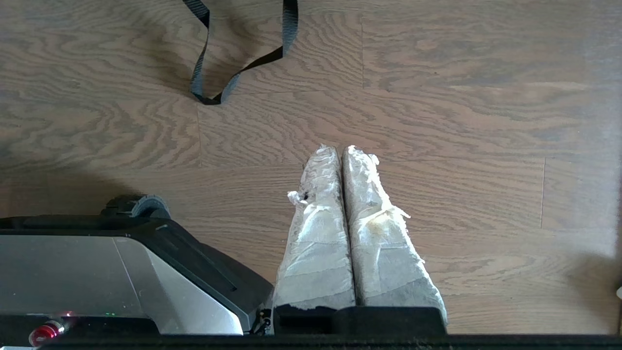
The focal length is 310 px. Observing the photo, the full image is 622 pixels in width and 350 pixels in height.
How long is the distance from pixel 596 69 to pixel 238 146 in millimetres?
628

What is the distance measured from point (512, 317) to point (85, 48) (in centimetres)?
94.4

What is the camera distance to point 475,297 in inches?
23.23

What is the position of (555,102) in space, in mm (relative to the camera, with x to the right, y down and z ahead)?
(416, -130, 531)

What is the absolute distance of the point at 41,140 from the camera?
59.7 cm

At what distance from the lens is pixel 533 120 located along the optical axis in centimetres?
53.7

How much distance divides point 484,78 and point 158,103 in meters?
0.58

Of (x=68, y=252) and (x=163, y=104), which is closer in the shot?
(x=68, y=252)

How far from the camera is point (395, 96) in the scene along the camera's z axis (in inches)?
21.52

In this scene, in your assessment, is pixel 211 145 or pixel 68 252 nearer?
pixel 68 252

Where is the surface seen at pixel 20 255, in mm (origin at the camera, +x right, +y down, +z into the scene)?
(-336, 88, 359)

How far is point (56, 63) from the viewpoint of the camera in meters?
0.57

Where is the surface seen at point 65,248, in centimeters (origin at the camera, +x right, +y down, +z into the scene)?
(-27.8, 7.9, 35.0)

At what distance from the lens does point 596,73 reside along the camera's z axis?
52.2 centimetres

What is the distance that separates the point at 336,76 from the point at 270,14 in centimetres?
15.5

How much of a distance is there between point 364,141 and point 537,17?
0.35 metres

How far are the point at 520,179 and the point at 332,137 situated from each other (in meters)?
0.34

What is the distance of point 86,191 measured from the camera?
606 millimetres

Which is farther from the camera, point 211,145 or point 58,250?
point 211,145

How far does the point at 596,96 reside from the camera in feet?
1.73

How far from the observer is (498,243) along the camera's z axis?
571 mm
